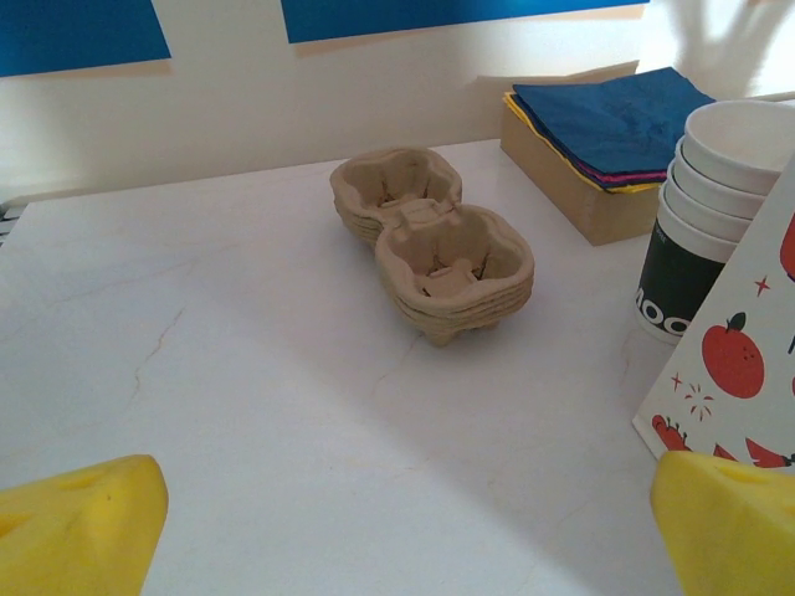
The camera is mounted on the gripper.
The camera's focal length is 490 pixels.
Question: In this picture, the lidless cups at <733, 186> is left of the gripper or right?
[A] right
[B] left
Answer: [A] right

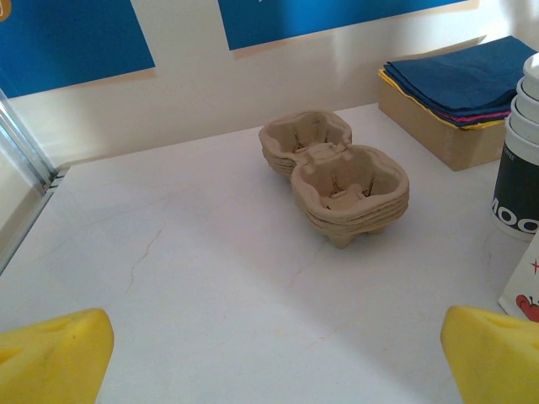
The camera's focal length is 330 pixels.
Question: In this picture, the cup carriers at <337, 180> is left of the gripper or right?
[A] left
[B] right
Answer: [B] right

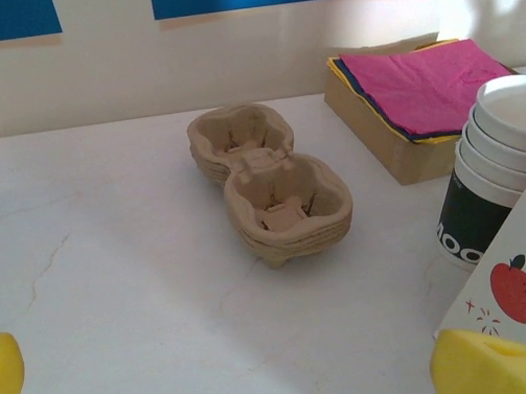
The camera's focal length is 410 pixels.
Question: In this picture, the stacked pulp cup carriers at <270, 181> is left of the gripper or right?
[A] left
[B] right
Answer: [B] right

